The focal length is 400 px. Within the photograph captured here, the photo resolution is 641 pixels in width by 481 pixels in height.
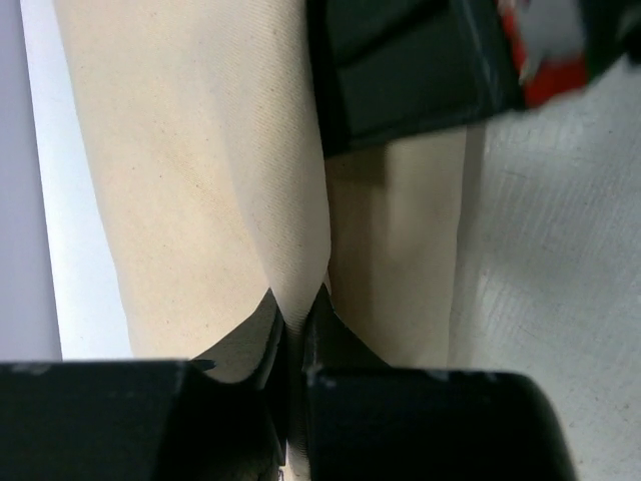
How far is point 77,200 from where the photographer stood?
363 mm

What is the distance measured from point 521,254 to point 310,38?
0.395ft

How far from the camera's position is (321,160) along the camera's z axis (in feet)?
0.393

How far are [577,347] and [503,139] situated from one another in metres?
0.091

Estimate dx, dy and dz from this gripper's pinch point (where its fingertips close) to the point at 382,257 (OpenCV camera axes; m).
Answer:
(0.031, -0.012, 0.013)

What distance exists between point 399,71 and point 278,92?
0.036 metres

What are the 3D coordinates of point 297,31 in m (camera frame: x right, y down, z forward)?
(-0.006, -0.058, 0.106)

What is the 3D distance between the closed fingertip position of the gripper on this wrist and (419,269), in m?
0.051

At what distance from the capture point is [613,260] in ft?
0.483

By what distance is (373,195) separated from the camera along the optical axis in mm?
154

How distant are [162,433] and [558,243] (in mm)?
167

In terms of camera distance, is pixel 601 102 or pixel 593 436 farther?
pixel 593 436

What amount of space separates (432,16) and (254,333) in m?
0.077

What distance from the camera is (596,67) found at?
0.161ft

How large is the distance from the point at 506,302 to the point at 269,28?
0.144 metres

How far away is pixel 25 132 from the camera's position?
1.240 feet

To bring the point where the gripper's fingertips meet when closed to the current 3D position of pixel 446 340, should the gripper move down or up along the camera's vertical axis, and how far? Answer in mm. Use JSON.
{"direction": "down", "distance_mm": 29}

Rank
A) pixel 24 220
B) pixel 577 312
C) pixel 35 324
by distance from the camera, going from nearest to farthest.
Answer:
pixel 577 312 → pixel 24 220 → pixel 35 324

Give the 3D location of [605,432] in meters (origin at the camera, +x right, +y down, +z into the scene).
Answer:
(0.121, 0.079, 0.165)

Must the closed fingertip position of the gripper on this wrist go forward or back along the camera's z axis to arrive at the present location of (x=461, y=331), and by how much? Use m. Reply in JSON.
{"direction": "forward", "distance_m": 0.039}

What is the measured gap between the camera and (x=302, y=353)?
8.2 centimetres

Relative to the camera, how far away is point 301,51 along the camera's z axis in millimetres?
108

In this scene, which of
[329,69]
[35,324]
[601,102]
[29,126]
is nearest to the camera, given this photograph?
[329,69]

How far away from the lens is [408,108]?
0.091 m

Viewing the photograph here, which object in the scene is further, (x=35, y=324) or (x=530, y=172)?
(x=35, y=324)

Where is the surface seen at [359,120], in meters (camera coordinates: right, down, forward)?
(0.011, -0.034, 0.107)

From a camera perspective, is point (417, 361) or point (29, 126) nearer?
point (417, 361)
